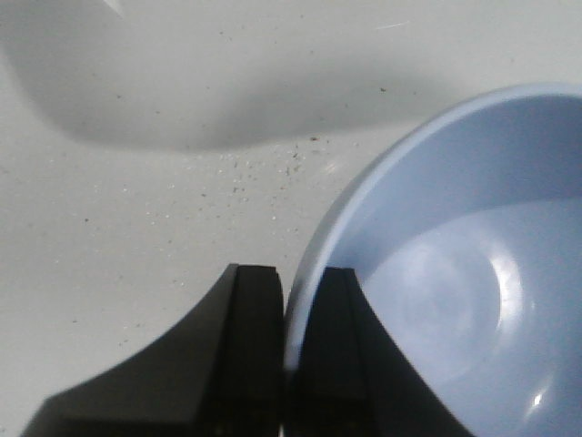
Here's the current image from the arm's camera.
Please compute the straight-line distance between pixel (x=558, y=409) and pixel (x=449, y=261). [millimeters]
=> 61 millimeters.
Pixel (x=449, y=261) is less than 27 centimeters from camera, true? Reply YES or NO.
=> YES.
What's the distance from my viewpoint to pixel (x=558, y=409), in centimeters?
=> 15.3 centimeters.
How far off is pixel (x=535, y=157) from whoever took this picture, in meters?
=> 0.135 meters.
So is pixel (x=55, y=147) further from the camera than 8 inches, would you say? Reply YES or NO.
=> NO.
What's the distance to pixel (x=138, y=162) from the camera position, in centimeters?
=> 16.2 centimeters.
